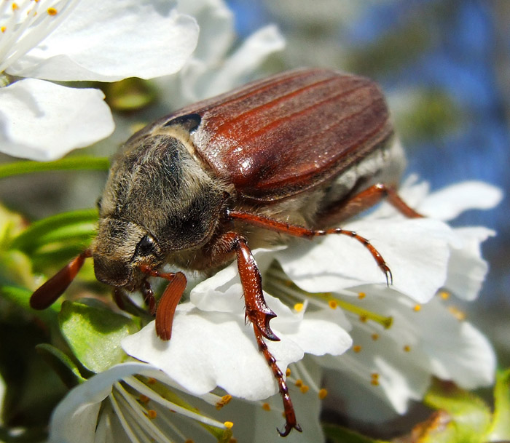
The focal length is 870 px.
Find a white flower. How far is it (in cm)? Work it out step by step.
Position in the image: (364, 311)
Opposite edges: (131, 355), (484, 276)
Size in the image = √((484 - 131)² + (355 - 276)²) = 362 px
Physical size ≈ 2.4 cm
Distance from the camera = focal length × physical size / size in the image = 870 × 2.4 / 362 = 5.8 cm
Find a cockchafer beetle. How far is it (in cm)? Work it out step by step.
Position in the image: (240, 188)
Opposite edges: (30, 302), (386, 110)
Size in the image = √((386 - 30)² + (302 - 110)²) = 404 px
Physical size ≈ 2.6 cm
Distance from the camera = focal length × physical size / size in the image = 870 × 2.6 / 404 = 5.6 cm
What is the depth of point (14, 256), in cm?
6.3
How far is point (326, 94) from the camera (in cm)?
6.3
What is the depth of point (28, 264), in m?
0.06
